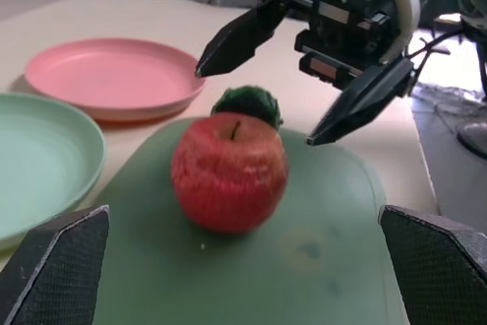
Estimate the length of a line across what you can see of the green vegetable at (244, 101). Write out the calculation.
Real size: about 4.8 cm
Edges: (221, 96), (280, 111)
Apparent size = sqrt((280 - 221)^2 + (111 - 96)^2) = 61 px
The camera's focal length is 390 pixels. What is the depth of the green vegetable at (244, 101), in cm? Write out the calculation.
Depth = focal length * real size / apparent size = 390 * 4.8 / 61 = 30.7 cm
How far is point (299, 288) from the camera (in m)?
0.233
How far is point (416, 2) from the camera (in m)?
0.212
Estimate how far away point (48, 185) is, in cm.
28.5
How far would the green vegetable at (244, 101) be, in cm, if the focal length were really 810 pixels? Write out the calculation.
Depth = focal length * real size / apparent size = 810 * 4.8 / 61 = 63.7 cm
